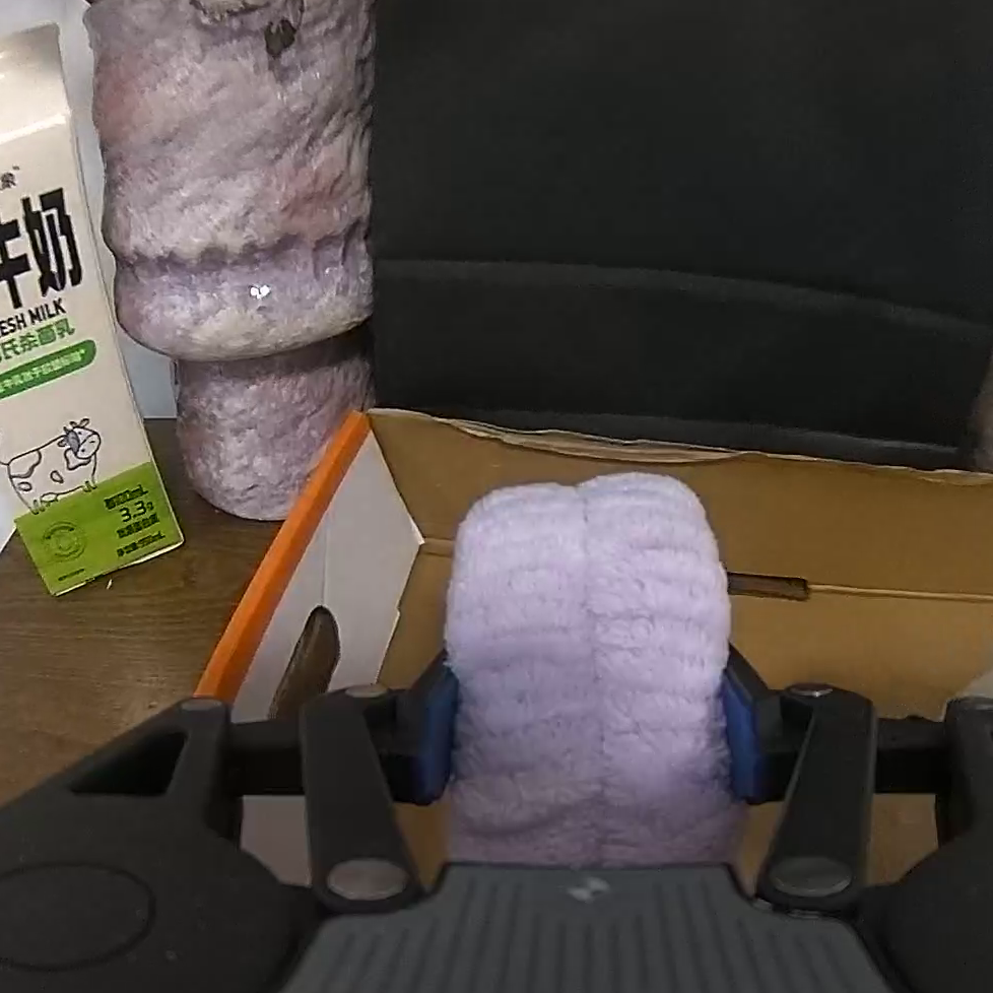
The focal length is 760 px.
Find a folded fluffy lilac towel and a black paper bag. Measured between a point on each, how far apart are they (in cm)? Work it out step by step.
Folded fluffy lilac towel: at (588, 640), depth ≈ 12.3 cm
Black paper bag: at (720, 132), depth ≈ 24.5 cm
Gap across the image ≈ 15.4 cm
Depth gap = 24.5 - 12.3 = 12.2 cm
Distance = √(gap across the image² + depth gap²) = √(15.4² + 12.2²) = 19.6 cm
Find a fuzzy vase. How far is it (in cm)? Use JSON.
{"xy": [243, 223], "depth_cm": 23.8}
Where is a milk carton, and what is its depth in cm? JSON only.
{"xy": [29, 315], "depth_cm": 21.9}
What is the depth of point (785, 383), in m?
0.30
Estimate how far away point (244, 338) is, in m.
0.26
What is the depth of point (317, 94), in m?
0.23
